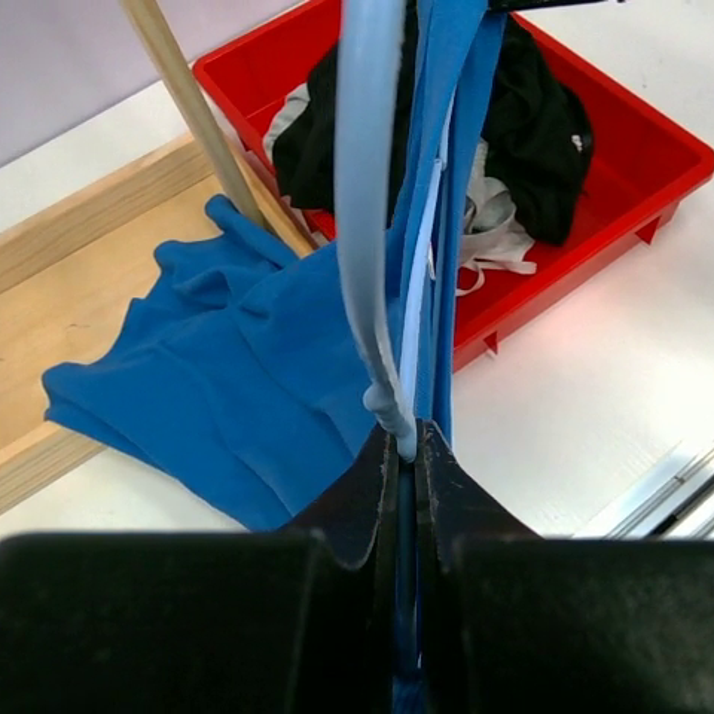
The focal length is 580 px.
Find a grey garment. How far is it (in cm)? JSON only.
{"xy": [296, 100], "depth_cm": 50.0}
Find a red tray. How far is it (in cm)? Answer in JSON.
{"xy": [650, 162], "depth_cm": 51.4}
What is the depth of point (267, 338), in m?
0.47
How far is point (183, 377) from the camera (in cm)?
45.2
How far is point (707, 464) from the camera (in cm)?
43.2
